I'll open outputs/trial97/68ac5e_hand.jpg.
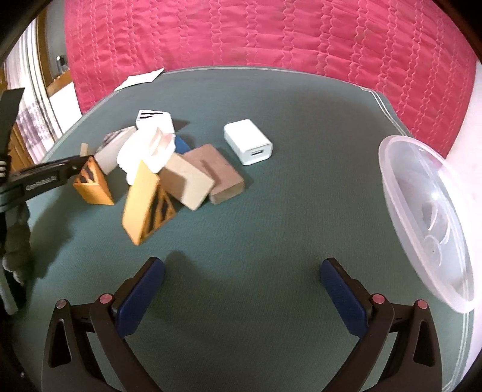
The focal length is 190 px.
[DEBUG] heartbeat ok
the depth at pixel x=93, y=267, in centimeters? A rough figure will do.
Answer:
roughly 11cm
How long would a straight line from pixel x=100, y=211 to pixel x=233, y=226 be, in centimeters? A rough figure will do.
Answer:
roughly 13cm
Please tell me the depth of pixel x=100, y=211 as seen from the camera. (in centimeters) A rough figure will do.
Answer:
roughly 14cm
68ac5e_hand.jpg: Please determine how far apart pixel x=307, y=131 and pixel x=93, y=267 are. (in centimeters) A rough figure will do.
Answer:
roughly 26cm
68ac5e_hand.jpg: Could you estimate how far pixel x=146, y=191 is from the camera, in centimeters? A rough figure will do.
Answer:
roughly 11cm
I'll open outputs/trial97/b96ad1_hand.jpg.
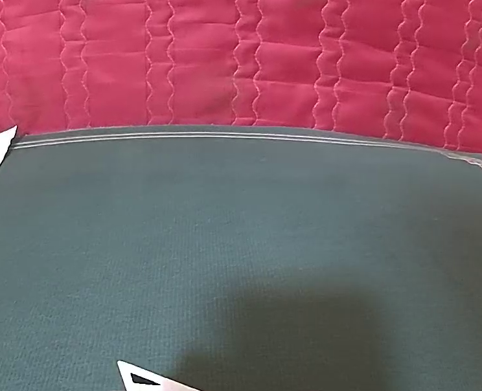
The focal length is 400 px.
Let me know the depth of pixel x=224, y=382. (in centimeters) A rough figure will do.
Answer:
roughly 16cm
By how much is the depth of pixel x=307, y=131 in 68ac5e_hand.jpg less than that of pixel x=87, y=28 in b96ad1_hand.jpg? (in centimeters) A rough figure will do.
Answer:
21cm
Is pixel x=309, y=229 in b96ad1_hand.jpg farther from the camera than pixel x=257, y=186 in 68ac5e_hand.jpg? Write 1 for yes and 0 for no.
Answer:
1
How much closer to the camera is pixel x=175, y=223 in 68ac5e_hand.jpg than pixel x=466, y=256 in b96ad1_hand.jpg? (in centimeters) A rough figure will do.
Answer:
14cm
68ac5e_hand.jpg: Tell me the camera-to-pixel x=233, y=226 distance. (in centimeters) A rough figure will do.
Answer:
roughly 13cm
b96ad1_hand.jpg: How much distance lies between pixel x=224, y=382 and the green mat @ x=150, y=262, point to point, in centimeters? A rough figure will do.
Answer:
roughly 10cm
